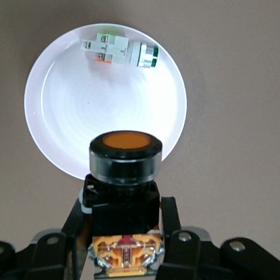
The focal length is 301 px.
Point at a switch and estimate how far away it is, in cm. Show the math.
Pixel: (124, 176)
Edges: (84, 204), (159, 203)
Size in pixels = √((159 - 84)² + (204 - 203)²) = 75 px
True size ≈ 3.5 cm
Depth = focal length × true size / size in pixels = 301 × 3.5 / 75 = 14.0 cm
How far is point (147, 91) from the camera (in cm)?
35.8
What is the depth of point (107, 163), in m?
0.131
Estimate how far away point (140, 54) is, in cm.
32.1
